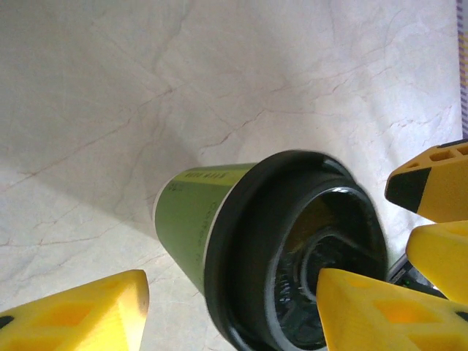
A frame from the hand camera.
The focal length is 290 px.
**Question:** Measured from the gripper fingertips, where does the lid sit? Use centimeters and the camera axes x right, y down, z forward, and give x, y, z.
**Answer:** (2.1, -1.0, 0.5)

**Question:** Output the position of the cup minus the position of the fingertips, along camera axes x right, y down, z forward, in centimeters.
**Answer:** (-1.6, -1.6, 3.3)

